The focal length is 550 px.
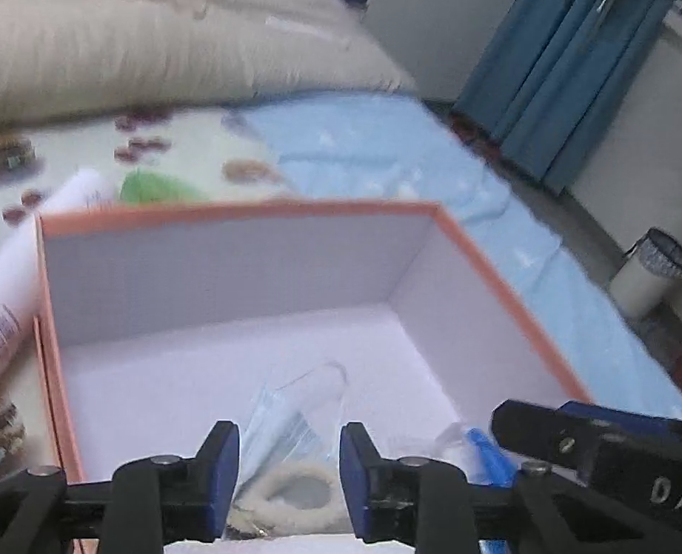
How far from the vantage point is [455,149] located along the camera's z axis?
84.8 cm

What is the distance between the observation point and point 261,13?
887 mm

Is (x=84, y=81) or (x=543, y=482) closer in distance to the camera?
(x=543, y=482)

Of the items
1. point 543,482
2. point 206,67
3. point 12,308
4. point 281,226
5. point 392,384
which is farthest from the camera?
point 206,67

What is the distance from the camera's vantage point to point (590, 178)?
7.223ft

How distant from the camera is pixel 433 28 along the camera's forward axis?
2008 mm

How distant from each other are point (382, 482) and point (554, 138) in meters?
2.30

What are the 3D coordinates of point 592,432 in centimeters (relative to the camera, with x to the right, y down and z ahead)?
(7.9, 4.7, 15.5)

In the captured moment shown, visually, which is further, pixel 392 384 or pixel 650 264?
pixel 650 264

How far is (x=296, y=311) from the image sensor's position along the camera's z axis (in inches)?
17.94

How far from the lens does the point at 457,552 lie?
2.77 inches

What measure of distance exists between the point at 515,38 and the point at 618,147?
629 mm

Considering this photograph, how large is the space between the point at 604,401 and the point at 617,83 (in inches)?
72.10

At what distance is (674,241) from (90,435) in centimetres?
211.1

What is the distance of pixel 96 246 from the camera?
309 millimetres

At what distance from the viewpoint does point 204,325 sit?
415 mm

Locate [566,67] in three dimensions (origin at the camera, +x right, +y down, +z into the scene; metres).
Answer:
(0.909, -0.836, 1.975)

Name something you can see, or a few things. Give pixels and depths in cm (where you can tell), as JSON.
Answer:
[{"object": "light blue face mask", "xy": [285, 412], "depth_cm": 33.2}, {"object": "fuzzy cream ring", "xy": [292, 494]}, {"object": "blue curtain", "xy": [574, 4], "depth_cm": 189.6}, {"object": "rumpled grey duvet", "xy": [33, 27], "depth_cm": 48.6}, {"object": "orange-rimmed box", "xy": [233, 210], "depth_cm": 35.3}, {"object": "white tube", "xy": [11, 293], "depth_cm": 31.6}]
